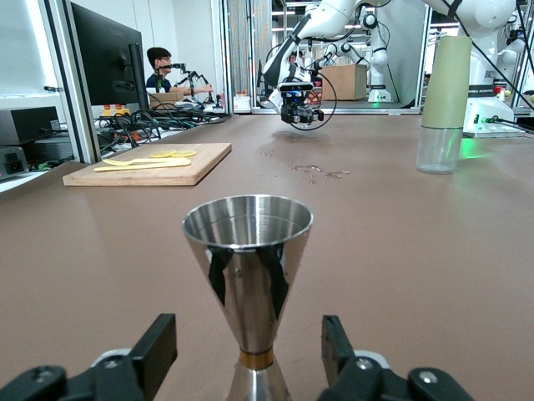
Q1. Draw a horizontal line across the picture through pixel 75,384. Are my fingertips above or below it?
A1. Above.

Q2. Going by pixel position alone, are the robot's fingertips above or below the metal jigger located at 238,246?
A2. Below.

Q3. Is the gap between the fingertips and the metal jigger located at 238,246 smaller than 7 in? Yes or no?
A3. Yes.

